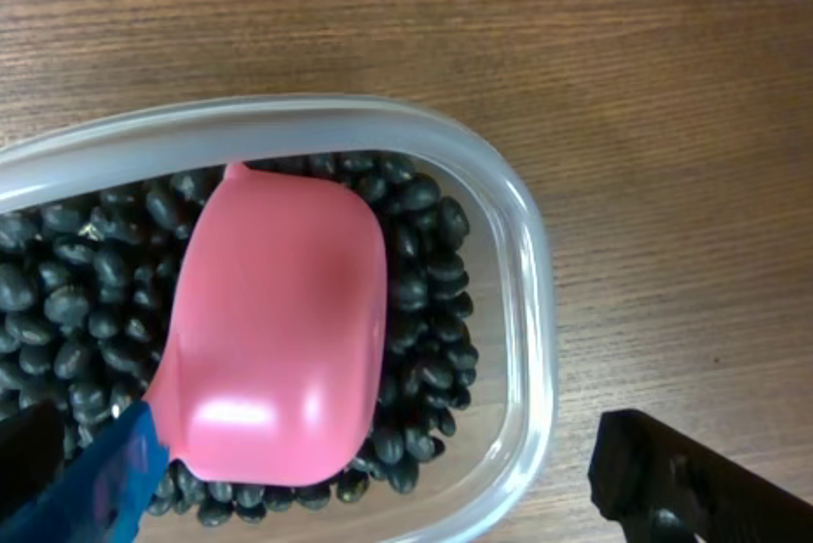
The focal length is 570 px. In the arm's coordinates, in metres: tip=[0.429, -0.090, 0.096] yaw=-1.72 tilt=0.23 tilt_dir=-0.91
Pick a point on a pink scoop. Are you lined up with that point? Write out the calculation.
Pink scoop: at (264, 391)
Where the gripper would land: (319, 367)
Offset right in the image: about -0.011 m
Offset up in the image: about -0.005 m
Image right, in the arm's axes = (cos(yaw), sin(yaw)) = (cos(-1.72), sin(-1.72)) = (-0.149, -0.989)
Image up, in the arm's axes = (-sin(yaw), cos(yaw)) = (0.989, -0.149)
Move = offset right * image right + offset up * image up = -0.011 * (-0.149, -0.989) + (-0.005) * (0.989, -0.149) = (-0.003, 0.012) m
New position = tip + move = (0.429, -0.090) + (-0.003, 0.012) = (0.426, -0.078) m
Distance to move = sqrt((-0.003)^2 + 0.012^2) = 0.012 m
Lined up (within 0.02 m)? 0.012 < 0.02, so yes
